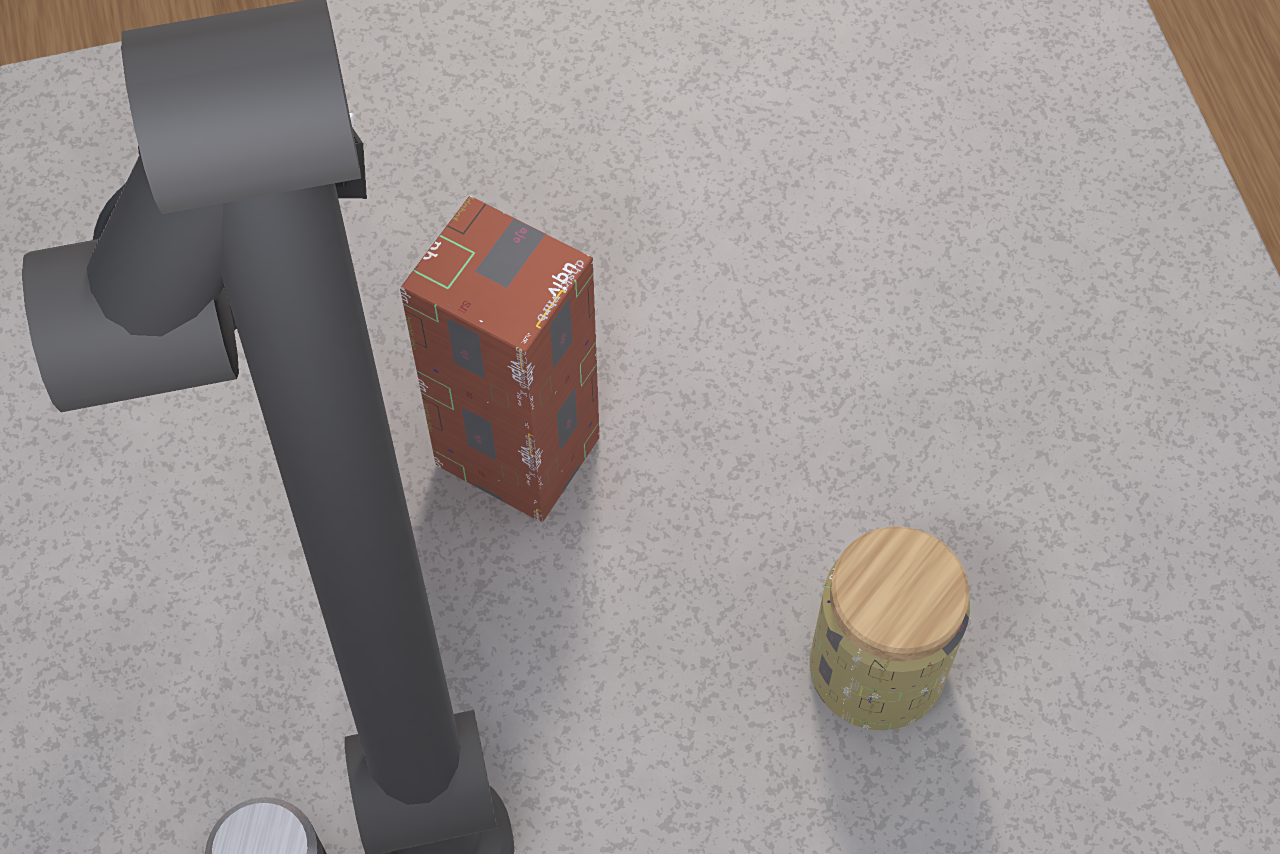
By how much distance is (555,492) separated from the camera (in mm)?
1165

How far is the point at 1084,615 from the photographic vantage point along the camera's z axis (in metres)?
1.145

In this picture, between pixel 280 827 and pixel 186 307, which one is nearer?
pixel 186 307

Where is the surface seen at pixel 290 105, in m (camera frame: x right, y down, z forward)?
(-0.106, -0.098, 0.608)

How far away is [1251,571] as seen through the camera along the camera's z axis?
1158 mm

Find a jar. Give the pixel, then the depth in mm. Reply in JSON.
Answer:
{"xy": [889, 627], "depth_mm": 1016}

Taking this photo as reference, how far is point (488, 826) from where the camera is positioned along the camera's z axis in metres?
0.958

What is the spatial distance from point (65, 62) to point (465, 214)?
435 millimetres

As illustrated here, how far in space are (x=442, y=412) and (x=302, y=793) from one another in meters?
0.222

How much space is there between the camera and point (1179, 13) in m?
2.467

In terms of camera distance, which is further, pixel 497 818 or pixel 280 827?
pixel 497 818

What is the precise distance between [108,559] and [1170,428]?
24.84 inches

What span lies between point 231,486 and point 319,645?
116 millimetres

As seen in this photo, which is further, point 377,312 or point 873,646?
point 377,312

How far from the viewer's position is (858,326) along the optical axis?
1.233 metres

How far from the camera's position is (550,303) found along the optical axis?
1005mm

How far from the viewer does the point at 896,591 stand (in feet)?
3.362

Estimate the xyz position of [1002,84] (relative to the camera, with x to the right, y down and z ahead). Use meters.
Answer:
(0.238, -0.225, 1.317)
